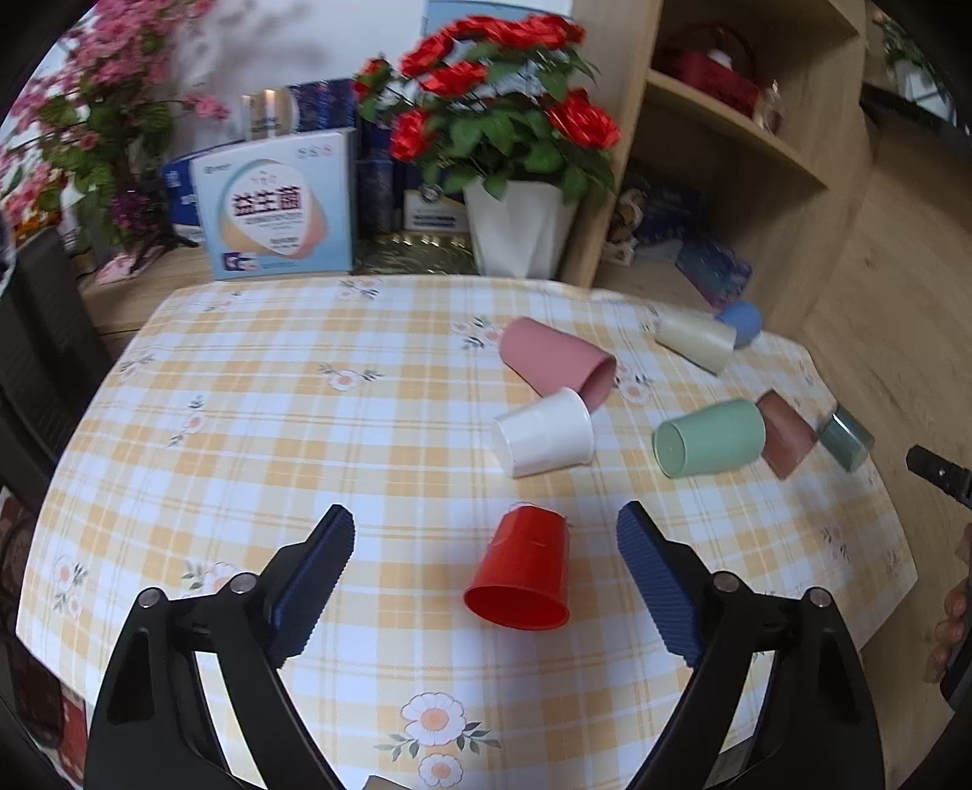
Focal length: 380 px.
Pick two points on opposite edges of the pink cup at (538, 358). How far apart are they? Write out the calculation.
Actual size ≈ 12.2 cm
Edges: (499, 343), (611, 387)
Apparent size = √((611 − 499)² + (387 − 343)²) = 120 px
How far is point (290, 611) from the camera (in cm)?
6.5
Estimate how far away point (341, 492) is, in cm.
27.5
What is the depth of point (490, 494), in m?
0.292
